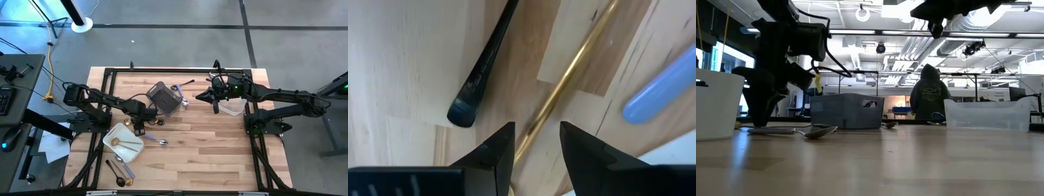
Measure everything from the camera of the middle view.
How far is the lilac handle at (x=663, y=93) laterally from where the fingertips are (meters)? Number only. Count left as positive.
-0.073
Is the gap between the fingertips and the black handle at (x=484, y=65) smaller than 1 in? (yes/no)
No.
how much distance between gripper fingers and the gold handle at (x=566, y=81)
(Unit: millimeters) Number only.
34
